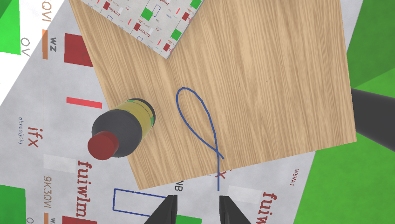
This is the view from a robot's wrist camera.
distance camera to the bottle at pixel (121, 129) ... 269 mm
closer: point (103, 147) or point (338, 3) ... Point (103, 147)
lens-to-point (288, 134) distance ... 374 mm
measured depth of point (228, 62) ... 350 mm
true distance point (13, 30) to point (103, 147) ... 268 mm
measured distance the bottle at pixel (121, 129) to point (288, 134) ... 263 mm
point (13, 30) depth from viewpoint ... 354 mm
